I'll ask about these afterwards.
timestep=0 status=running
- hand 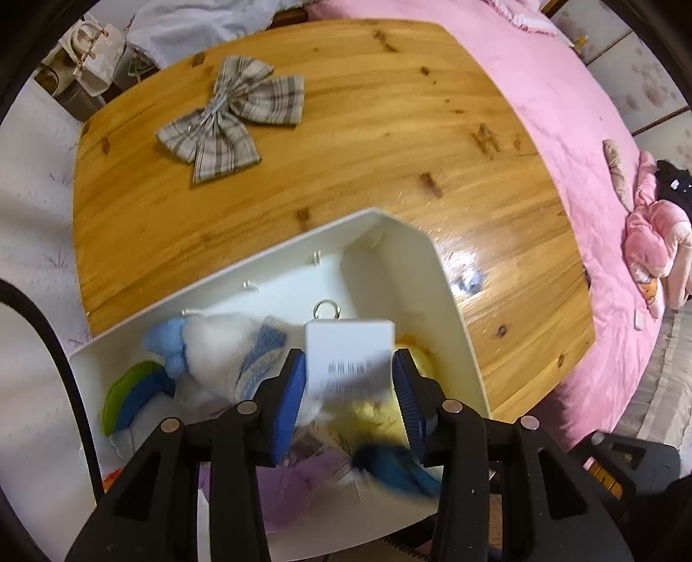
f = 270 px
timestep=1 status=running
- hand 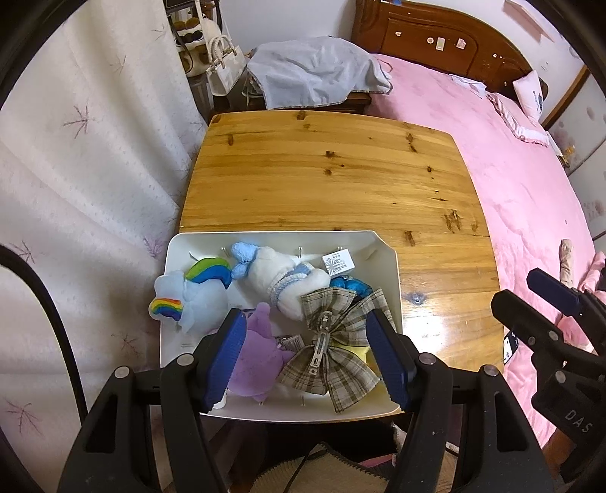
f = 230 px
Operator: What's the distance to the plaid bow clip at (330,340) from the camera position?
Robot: roughly 27.1 cm
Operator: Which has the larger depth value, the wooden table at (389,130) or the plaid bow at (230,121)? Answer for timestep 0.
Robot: the wooden table
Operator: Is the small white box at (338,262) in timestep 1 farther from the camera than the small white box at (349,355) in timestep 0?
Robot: yes
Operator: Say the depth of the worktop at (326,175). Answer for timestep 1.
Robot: roughly 45.2 cm
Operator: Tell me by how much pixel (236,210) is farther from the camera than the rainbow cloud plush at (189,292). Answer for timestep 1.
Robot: roughly 15.9 cm
